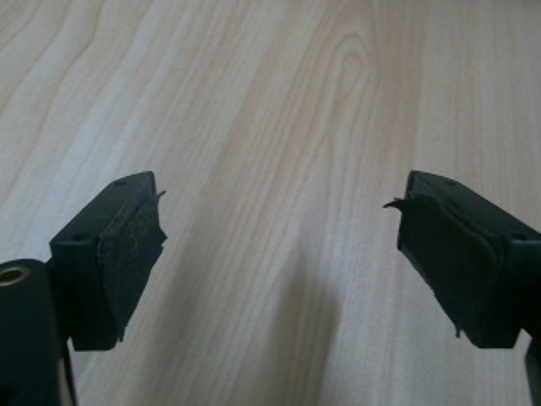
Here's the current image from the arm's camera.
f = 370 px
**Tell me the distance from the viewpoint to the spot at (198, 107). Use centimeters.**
about 14.8 cm

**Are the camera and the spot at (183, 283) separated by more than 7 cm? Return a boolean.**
true

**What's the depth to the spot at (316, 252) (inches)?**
about 5.1 in

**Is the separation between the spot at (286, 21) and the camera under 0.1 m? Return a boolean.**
false

